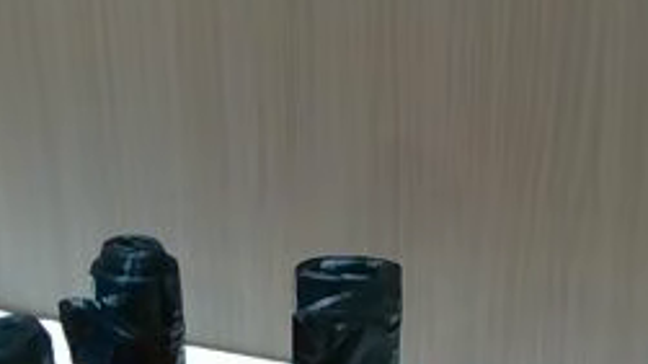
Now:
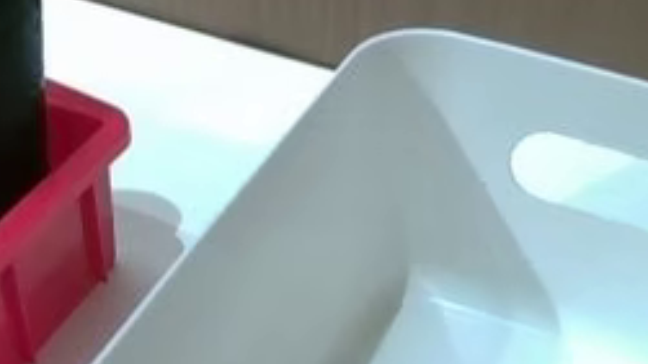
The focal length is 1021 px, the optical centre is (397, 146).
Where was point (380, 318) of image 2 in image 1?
out of view
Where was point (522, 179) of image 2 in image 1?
out of view
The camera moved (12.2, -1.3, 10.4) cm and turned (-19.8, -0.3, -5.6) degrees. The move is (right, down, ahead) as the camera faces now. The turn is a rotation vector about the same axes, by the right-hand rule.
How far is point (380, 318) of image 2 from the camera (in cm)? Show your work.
Same point in image 1: out of view, so can't triangulate
Depth by eye: about 40.4 cm
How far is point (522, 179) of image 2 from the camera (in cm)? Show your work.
Same point in image 1: out of view, so can't triangulate
Depth by eye: about 37.9 cm
